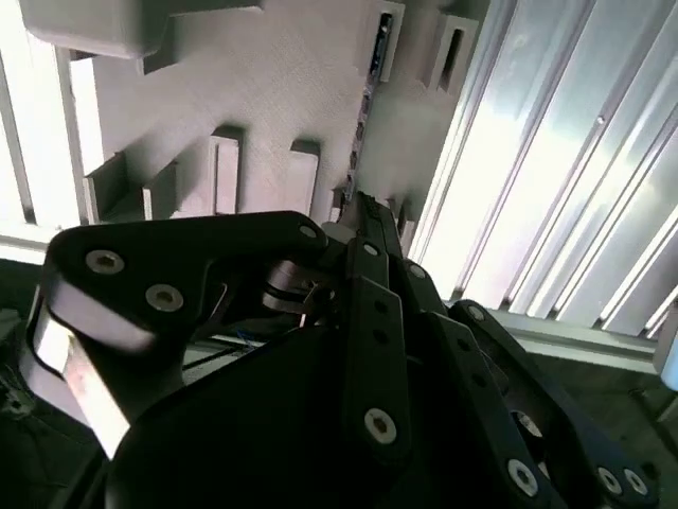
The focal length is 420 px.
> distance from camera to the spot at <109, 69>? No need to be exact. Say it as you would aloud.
twenty-three centimetres
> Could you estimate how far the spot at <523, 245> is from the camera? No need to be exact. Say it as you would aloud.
twenty-nine centimetres
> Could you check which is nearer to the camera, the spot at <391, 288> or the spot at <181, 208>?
the spot at <391, 288>
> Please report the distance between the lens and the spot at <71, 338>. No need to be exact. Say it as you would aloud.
seven centimetres
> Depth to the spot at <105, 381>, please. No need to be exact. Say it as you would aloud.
seven centimetres
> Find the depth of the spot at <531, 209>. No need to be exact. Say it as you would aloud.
twenty-eight centimetres
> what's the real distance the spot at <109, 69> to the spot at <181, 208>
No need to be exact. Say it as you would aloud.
nine centimetres
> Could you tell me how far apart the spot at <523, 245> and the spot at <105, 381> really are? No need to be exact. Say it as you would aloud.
twenty-eight centimetres
